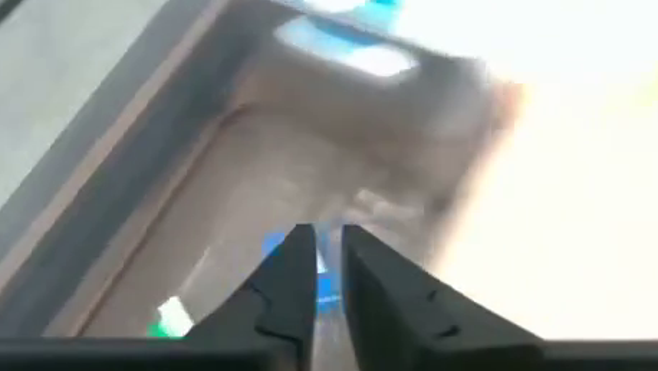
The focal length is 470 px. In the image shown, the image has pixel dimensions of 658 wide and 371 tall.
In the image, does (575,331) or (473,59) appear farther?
(575,331)

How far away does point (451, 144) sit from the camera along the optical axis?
24.0cm

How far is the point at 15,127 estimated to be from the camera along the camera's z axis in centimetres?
121.3

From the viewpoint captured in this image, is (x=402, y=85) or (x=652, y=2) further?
(x=652, y=2)

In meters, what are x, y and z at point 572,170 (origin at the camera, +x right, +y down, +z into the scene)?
(0.116, -0.008, 0.232)

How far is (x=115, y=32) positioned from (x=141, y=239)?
4.338 feet

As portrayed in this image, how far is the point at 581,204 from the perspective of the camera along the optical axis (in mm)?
226

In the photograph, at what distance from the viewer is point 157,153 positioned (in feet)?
0.733

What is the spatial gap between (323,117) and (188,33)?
8.0 cm

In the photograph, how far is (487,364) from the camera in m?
0.047

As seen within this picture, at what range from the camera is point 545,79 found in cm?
25.2

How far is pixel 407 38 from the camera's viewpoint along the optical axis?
16.9 centimetres

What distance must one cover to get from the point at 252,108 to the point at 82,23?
4.558 ft

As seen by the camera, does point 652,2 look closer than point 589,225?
No

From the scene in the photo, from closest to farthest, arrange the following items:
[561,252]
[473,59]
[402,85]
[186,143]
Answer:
1. [473,59]
2. [402,85]
3. [561,252]
4. [186,143]

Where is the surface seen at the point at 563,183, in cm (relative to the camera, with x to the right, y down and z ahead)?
(11.0, -0.1, 23.0)

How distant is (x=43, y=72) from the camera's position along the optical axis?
50.55 inches

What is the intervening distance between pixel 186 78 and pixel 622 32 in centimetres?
23.3

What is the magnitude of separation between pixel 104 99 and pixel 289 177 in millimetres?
96

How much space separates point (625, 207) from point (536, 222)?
40 mm

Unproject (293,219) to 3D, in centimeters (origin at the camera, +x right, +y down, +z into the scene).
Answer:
(-1.8, 1.6, 22.8)

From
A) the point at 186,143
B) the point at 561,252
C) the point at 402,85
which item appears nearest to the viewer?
the point at 402,85

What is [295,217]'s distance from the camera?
0.749 ft
